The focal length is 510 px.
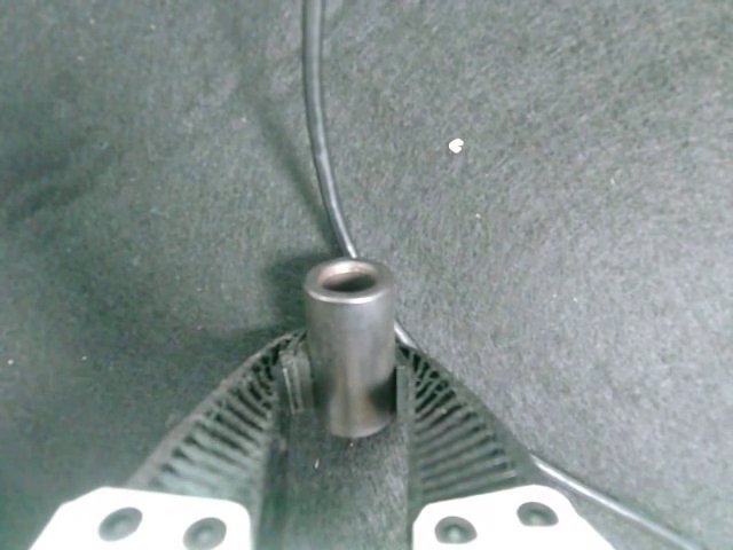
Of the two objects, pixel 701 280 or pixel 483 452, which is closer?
pixel 483 452

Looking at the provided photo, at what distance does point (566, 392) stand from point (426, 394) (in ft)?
0.14

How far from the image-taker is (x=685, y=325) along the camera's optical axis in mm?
127

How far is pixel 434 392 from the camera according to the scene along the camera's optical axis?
10.6 cm

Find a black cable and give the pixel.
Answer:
(324, 173)

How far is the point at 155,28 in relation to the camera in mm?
133

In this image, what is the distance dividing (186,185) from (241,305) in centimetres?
3.4

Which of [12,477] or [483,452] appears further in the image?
[12,477]

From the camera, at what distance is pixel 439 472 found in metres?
0.09

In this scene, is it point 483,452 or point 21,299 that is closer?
point 483,452

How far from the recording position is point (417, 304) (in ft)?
0.43

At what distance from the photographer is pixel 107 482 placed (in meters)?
0.14

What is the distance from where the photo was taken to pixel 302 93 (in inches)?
5.16

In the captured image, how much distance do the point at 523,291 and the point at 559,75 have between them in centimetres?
5.4

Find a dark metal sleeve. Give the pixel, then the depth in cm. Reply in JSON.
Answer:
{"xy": [349, 345], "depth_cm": 10.8}

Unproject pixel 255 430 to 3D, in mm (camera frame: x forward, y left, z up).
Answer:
(95, 22, -28)

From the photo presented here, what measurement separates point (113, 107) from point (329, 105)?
0.06 m

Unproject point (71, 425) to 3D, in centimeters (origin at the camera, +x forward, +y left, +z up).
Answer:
(13.8, 8.2, -4.0)

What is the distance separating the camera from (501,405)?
130 mm
